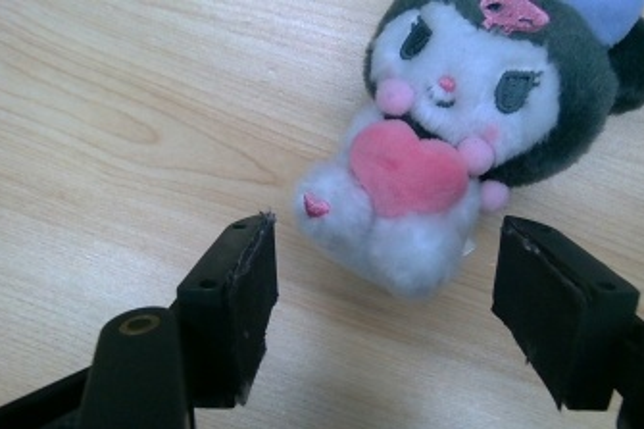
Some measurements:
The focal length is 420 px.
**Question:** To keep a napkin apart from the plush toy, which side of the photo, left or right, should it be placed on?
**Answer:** left

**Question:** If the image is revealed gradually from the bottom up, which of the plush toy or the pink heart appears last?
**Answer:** the plush toy

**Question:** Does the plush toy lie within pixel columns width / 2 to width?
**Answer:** yes

